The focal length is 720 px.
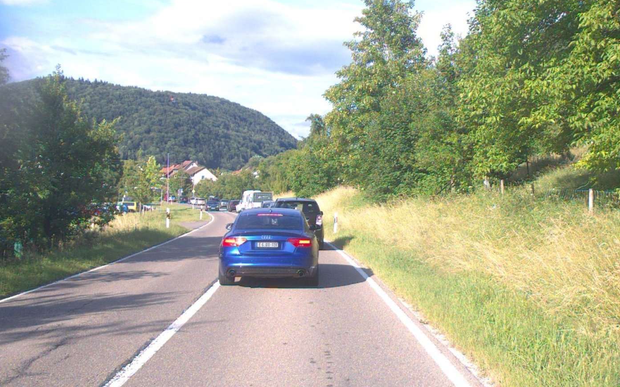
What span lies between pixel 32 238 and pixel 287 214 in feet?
36.7

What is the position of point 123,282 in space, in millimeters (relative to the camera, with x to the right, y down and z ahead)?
(-3460, 1583, 13649)

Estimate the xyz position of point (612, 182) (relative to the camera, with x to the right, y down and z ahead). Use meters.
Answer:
(8.71, -0.31, 20.28)

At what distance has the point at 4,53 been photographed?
52.8 ft

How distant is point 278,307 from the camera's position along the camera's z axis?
10587 mm

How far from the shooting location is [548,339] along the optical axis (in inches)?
291

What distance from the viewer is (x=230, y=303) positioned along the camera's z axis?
1104cm

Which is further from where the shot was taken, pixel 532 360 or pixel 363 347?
pixel 363 347

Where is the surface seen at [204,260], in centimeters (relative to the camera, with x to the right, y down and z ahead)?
(-273, 167, 1895)

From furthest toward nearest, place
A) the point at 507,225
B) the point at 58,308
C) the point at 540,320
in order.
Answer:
the point at 507,225 > the point at 58,308 > the point at 540,320

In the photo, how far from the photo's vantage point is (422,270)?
14.5 m

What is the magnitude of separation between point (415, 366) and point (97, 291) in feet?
23.8

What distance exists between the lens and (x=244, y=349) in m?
7.62

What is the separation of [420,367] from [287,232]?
238 inches

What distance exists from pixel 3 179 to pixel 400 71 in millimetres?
35213

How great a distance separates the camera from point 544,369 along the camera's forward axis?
6.48 meters

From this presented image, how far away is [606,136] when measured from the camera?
13.9 m

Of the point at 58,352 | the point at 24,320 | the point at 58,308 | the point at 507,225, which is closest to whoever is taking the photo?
the point at 58,352

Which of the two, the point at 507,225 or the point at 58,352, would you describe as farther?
the point at 507,225

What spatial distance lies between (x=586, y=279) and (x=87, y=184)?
56.8 ft

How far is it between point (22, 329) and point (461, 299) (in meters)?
5.95

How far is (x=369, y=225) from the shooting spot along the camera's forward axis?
30.2 meters

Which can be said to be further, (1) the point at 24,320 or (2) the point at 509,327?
(1) the point at 24,320
